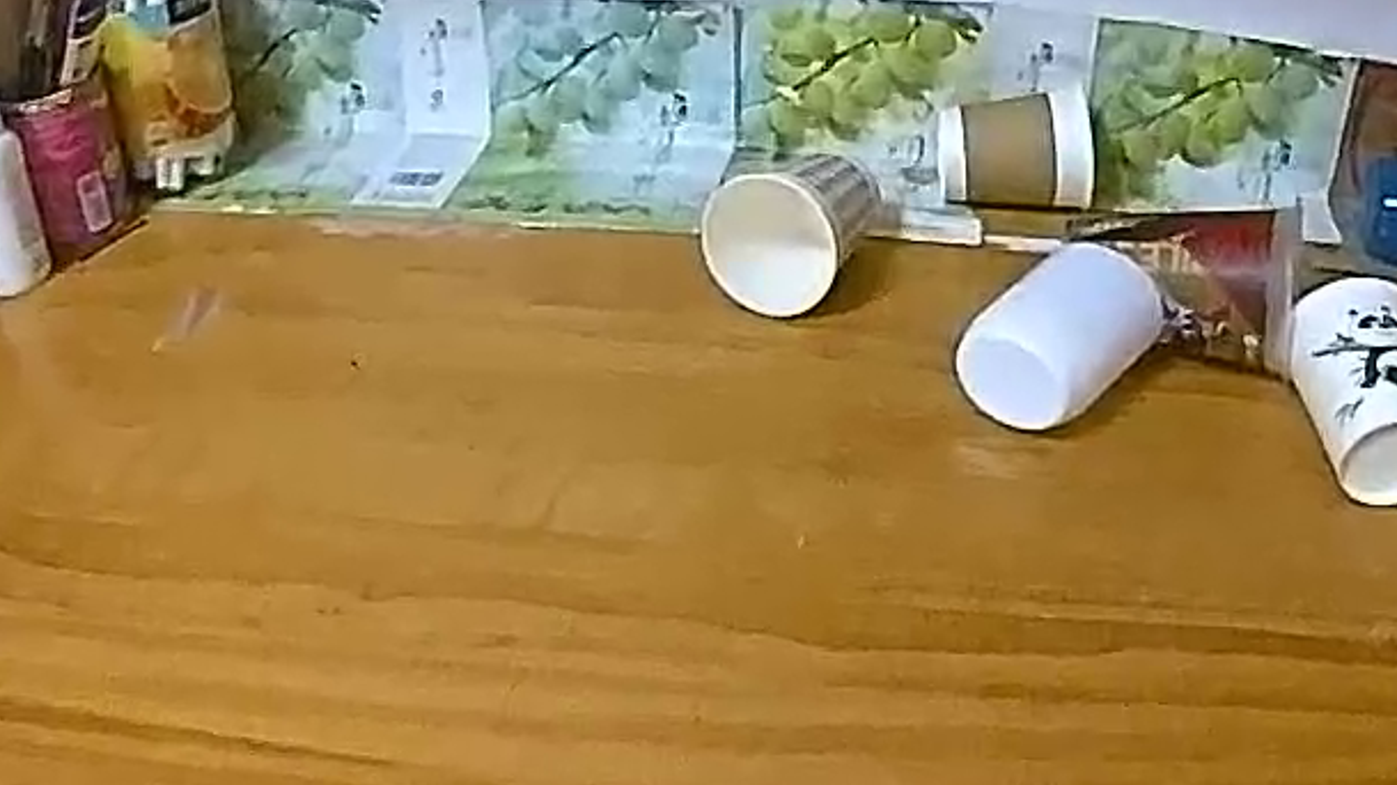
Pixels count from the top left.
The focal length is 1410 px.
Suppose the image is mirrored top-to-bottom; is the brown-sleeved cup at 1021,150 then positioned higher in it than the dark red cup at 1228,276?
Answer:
No
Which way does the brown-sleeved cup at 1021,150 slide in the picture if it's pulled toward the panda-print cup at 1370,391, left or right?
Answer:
Right
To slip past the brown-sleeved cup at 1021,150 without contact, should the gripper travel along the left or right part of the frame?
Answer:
Left
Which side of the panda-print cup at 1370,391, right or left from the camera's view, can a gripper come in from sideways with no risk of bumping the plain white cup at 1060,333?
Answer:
Right
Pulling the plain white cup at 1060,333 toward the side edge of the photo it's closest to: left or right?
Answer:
Right
